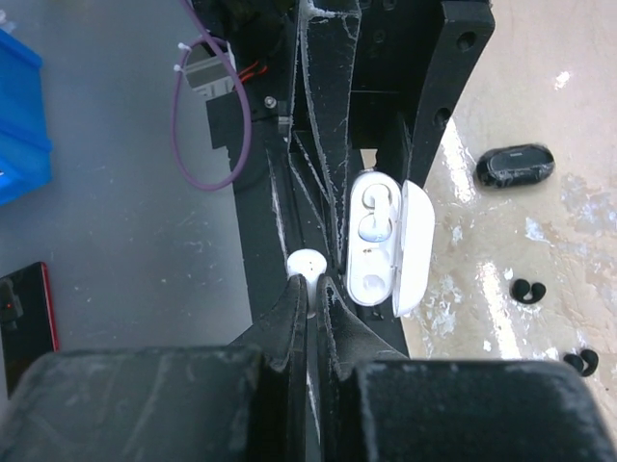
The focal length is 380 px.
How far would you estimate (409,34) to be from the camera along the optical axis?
0.157m

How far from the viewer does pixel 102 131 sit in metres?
0.494

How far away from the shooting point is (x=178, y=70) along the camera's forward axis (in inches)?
18.74

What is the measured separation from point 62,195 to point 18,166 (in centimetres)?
5.7

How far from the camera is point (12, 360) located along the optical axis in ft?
1.476

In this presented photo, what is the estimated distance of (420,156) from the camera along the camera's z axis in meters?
0.174

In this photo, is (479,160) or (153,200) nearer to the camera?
(479,160)

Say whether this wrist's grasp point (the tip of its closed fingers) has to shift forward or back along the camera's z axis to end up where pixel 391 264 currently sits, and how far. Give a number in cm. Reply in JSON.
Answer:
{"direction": "forward", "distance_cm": 2.8}

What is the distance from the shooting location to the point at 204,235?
0.430 metres

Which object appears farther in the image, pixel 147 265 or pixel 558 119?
pixel 147 265

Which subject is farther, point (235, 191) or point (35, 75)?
point (35, 75)

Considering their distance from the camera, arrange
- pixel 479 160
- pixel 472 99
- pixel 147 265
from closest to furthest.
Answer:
pixel 479 160, pixel 472 99, pixel 147 265

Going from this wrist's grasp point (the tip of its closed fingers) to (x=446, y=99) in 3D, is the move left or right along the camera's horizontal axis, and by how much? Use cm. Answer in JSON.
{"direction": "right", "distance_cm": 5.8}

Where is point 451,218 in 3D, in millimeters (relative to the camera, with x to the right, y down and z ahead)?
(134, -18, 374)

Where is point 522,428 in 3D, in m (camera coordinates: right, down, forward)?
(0.016, 0.015, 0.030)

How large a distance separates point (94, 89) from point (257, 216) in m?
0.311

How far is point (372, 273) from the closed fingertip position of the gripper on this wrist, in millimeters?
42

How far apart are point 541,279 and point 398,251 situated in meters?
0.244

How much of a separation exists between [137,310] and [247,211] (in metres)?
0.173

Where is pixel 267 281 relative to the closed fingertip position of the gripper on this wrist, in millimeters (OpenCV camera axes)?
(-50, 29, 252)

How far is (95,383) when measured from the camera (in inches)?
1.26

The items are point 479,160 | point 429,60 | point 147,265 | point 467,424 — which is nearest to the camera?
point 467,424

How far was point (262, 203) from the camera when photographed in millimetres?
418

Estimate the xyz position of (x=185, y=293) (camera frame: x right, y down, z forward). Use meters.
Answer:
(-0.146, 0.063, 0.423)

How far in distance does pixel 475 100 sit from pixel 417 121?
0.878 ft

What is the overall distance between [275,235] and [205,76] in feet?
0.735

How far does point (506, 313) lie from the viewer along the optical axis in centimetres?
34.8
